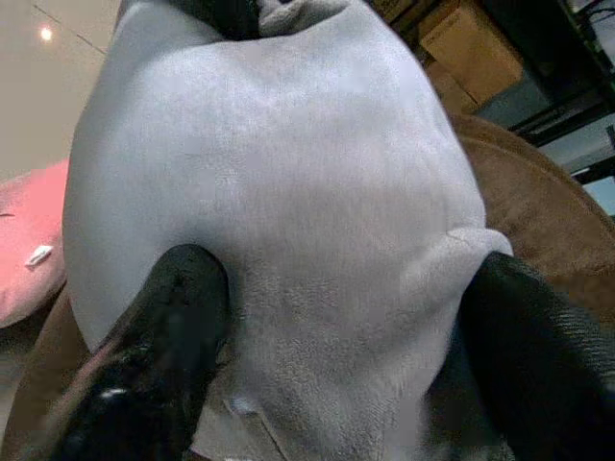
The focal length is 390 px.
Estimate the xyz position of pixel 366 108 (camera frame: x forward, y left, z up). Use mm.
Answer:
(95, -15, 28)

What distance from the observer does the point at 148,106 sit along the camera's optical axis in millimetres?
105

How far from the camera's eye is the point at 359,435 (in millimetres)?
73

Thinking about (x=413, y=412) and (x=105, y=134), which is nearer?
(x=413, y=412)

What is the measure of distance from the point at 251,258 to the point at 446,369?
47 millimetres

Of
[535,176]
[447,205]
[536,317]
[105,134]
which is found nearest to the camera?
[536,317]

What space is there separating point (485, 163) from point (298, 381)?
62.4 cm

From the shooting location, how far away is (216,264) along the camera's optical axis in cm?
8.2

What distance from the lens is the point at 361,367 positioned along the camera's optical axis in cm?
7.6

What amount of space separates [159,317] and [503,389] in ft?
0.21

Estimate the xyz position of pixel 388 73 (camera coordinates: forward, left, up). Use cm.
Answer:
(10.1, -2.2, 3.9)

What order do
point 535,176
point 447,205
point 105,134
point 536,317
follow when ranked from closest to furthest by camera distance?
point 536,317 < point 447,205 < point 105,134 < point 535,176

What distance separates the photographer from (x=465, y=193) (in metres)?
0.10

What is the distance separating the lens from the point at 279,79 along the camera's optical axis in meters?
0.10

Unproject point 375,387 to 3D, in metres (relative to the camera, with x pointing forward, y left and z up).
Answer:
(0.075, -0.013, -0.032)

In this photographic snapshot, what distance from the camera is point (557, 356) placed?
0.06 metres

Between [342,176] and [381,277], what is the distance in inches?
0.93

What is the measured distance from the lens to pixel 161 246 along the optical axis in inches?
3.67

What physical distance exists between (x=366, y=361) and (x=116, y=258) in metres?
0.07

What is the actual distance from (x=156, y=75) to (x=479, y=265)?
9.6 cm

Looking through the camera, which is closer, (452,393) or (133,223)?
(452,393)

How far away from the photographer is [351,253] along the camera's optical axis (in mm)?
82
